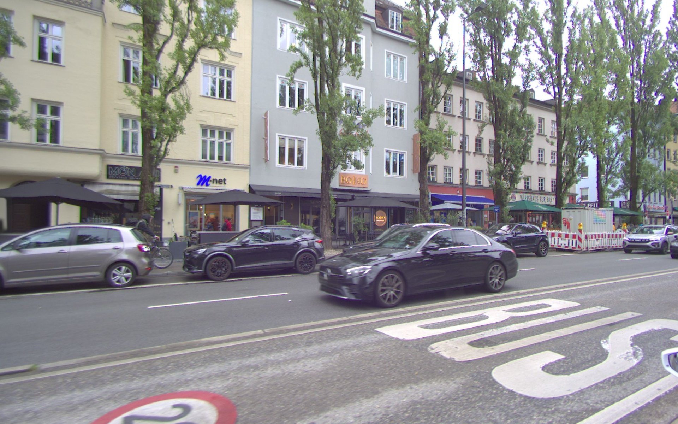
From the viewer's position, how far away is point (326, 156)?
58.4ft

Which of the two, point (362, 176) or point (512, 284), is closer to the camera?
point (512, 284)

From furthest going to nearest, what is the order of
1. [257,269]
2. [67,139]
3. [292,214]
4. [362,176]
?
[362,176] > [292,214] > [67,139] > [257,269]

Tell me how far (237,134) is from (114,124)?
6.39 metres

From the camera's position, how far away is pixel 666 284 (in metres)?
7.50

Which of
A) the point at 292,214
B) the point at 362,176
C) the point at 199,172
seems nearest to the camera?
the point at 199,172

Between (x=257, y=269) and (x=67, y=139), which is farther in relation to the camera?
(x=67, y=139)

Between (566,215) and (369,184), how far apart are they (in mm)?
12828

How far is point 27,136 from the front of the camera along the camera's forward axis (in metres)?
16.0

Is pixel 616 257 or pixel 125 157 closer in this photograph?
pixel 616 257

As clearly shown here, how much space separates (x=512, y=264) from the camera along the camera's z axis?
319 inches

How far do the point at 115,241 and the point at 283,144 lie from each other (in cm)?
1527

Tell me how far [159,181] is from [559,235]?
23.9 meters

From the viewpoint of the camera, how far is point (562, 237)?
2047cm

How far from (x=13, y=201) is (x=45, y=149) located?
3101mm

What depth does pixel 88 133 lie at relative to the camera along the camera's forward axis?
1715 centimetres

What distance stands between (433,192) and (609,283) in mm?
21289

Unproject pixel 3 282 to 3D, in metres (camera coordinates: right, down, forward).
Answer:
(-7.57, 1.46, 7.77)

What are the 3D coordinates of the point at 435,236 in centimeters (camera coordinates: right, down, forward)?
(229, 51, 848)

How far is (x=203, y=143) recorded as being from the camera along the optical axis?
21.0m

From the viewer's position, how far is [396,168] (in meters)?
27.7

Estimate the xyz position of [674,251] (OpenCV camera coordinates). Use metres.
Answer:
(15.50, 1.66, 16.19)

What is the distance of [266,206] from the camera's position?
87.7 ft
